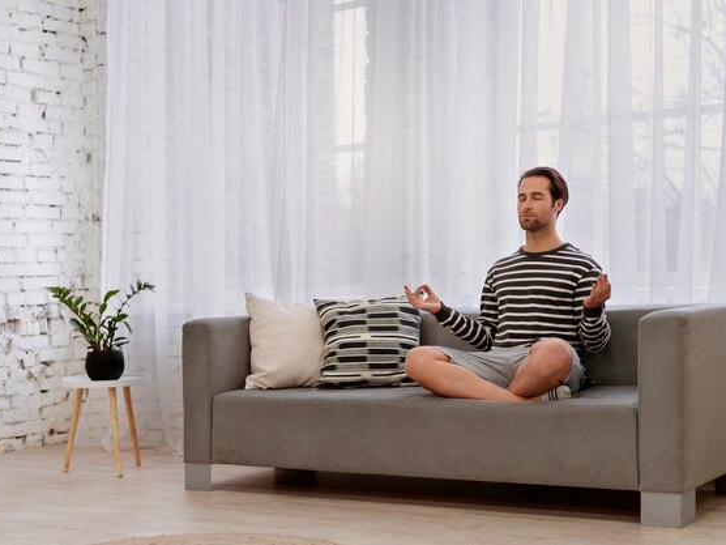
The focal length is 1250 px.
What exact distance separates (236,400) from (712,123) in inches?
76.3

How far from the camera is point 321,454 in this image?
13.9 feet

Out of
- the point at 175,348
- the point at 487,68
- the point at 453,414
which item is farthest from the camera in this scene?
the point at 175,348

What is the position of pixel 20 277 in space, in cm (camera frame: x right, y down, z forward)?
(-160, 2, 583)

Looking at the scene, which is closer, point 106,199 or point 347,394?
point 347,394

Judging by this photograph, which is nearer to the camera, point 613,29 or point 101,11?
point 613,29

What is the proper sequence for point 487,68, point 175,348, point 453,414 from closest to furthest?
point 453,414, point 487,68, point 175,348

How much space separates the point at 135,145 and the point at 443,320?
7.09ft

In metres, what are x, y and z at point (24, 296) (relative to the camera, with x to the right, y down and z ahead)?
(-1.59, 0.11, 5.85)

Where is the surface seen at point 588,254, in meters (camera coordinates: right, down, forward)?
(0.83, -0.07, 4.62)

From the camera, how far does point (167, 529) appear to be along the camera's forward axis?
3.76m

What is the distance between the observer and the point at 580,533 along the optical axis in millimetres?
3621

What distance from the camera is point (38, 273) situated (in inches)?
233

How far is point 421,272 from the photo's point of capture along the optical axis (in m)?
5.08

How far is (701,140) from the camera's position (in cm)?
441

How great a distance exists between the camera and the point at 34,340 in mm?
5911

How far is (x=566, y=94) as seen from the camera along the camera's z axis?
4.68m

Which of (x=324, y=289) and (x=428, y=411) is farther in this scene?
(x=324, y=289)

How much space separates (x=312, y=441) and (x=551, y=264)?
3.32 ft

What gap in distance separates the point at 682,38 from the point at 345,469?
193 cm

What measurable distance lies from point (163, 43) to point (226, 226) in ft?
3.06

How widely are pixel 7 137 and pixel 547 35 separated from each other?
8.51 ft

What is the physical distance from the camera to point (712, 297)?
4355 mm
